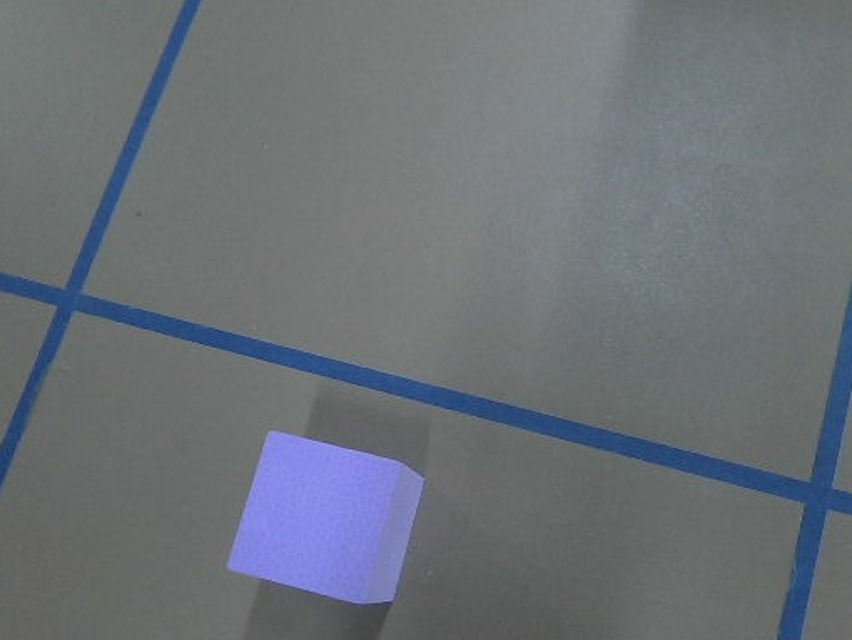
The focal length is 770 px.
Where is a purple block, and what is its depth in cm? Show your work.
Pixel: (329, 510)
Edges: (308, 589), (345, 450)
Size in pixels = sqrt((345 - 308)^2 + (589 - 450)^2) = 144 px
Actual size: about 5.9 cm
Distance = focal length * actual size / size in pixels = 770 * 5.9 / 144 = 31.5 cm
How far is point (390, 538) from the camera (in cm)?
33.7
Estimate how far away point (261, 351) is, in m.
0.408
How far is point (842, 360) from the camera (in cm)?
37.5
